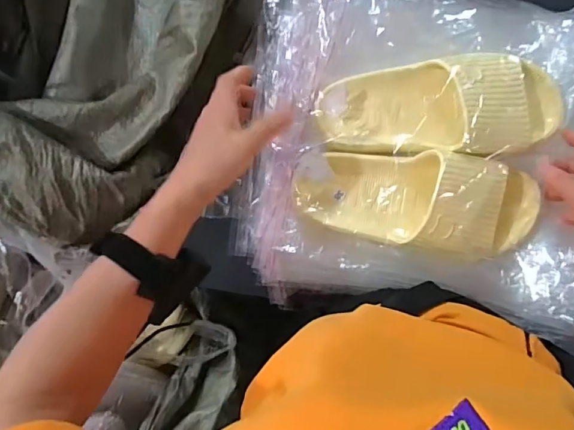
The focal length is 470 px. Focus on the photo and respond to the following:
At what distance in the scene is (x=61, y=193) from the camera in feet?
1.67

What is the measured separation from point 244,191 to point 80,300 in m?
0.22

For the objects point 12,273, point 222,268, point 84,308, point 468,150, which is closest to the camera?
point 84,308

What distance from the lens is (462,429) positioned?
7.32 inches

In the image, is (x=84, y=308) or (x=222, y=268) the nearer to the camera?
(x=84, y=308)

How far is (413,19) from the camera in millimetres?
447

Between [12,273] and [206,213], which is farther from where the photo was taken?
[12,273]

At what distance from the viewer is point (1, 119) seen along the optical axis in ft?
1.55

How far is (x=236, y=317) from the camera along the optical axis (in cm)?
67.2

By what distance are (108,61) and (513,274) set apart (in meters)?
0.51

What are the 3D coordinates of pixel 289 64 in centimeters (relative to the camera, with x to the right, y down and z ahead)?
(0.3, -16.5, 51.3)

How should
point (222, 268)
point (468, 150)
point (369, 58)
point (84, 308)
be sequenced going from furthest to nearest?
1. point (222, 268)
2. point (369, 58)
3. point (468, 150)
4. point (84, 308)

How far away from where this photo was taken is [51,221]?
526 millimetres

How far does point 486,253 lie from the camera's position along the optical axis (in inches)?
17.96

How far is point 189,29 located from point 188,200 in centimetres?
19.0

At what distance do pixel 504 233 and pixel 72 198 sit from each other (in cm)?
45.4

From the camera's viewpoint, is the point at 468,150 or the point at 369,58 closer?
the point at 468,150

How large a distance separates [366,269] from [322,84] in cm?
20.5

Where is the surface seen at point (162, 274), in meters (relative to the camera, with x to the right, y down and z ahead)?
(-0.106, 0.051, 0.411)

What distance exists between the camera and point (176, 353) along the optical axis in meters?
0.64

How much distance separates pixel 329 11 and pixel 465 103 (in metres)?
0.18

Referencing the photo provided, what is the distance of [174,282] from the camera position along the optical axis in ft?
1.38

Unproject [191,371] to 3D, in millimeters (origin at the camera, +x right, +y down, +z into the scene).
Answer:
(-125, 207, 633)
